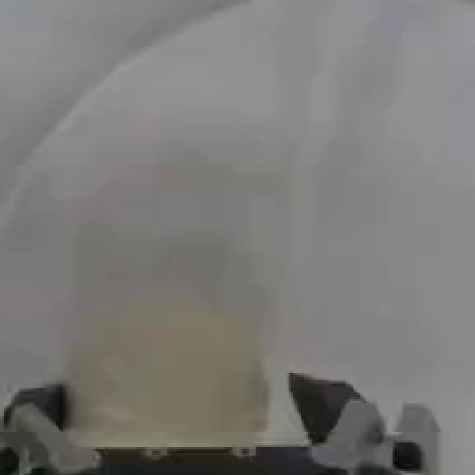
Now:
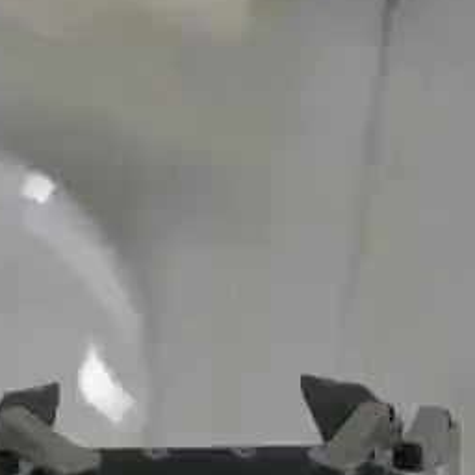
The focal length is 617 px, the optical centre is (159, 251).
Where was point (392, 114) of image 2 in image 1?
out of view
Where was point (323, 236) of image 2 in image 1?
out of view
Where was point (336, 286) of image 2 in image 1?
out of view
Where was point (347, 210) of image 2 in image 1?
out of view
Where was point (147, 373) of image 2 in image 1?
out of view
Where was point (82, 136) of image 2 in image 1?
out of view
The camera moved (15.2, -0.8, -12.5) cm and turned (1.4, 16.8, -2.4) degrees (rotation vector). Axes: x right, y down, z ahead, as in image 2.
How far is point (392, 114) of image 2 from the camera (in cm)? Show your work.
In image 1: out of view, so can't triangulate
Estimated depth ≈ 54.6 cm
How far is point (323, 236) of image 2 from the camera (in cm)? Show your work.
In image 1: out of view, so can't triangulate
Estimated depth ≈ 52.6 cm
